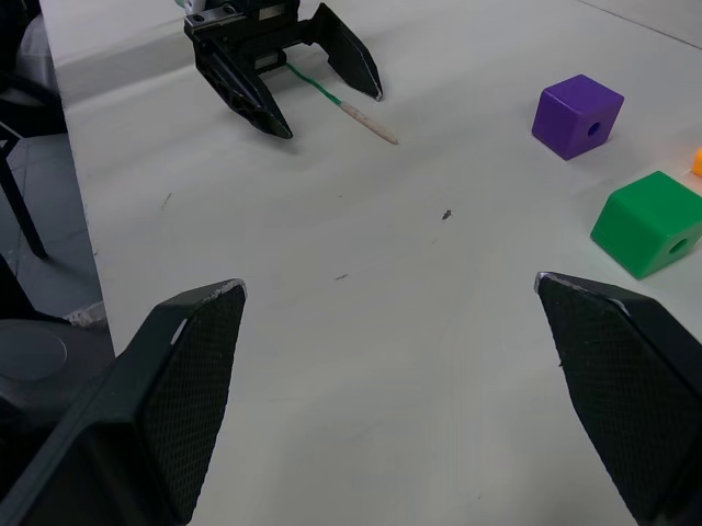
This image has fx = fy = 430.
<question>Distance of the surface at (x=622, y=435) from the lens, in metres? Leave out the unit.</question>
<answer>0.073</answer>
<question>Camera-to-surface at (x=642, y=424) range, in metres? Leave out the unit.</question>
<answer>0.067</answer>
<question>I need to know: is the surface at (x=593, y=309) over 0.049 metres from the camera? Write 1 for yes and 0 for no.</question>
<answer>1</answer>
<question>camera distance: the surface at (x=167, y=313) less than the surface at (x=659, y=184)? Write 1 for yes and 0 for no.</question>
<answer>1</answer>
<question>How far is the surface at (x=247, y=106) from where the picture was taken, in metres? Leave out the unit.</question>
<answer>0.266</answer>
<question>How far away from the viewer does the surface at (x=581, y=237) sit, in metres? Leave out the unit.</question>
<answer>0.222</answer>
